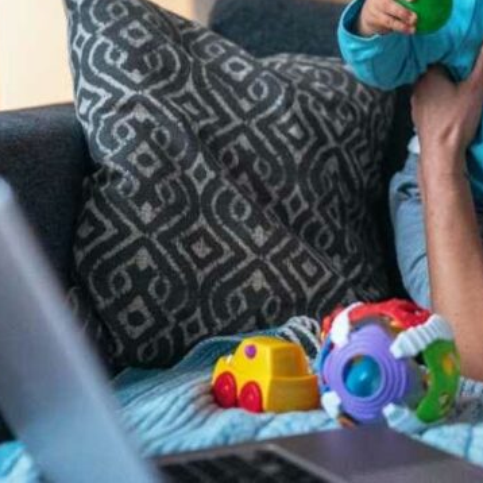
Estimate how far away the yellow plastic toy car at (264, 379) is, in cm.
119.5
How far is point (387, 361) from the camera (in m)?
1.121
